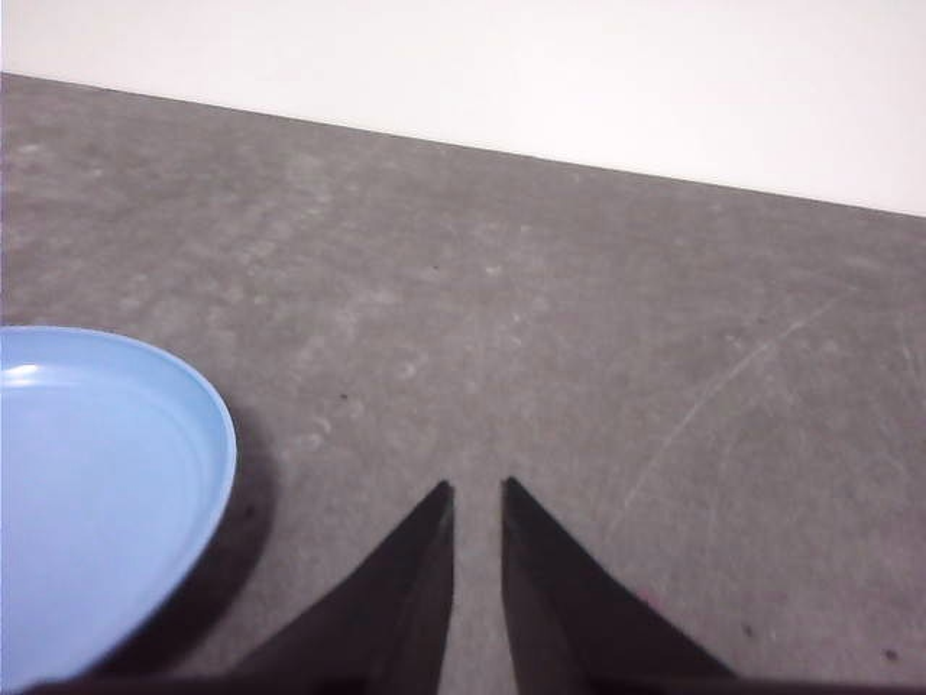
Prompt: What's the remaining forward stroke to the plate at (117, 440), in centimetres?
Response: 14.4 centimetres

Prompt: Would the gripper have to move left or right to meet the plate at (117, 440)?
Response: left

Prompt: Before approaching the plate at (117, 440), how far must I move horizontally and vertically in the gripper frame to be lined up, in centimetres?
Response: left 15.3 centimetres / down 6.8 centimetres

